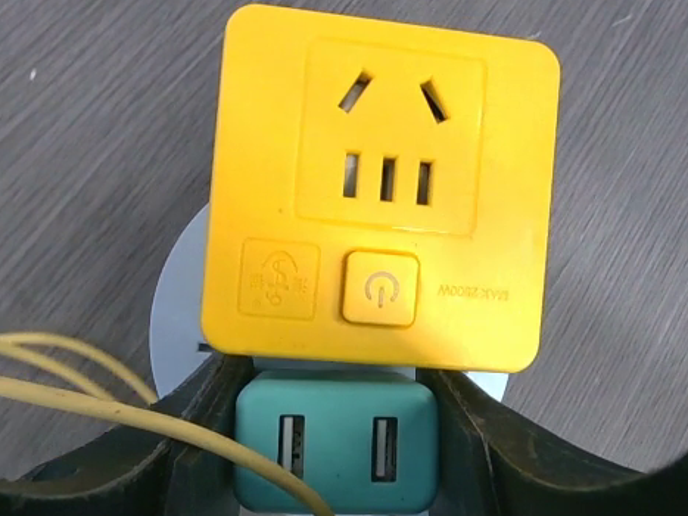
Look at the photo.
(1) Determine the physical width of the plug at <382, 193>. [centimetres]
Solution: Roughly 5.8 cm.
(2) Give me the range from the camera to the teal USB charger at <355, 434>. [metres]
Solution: Roughly 0.110 m.
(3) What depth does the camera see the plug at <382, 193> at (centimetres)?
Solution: Roughly 10.0 cm.
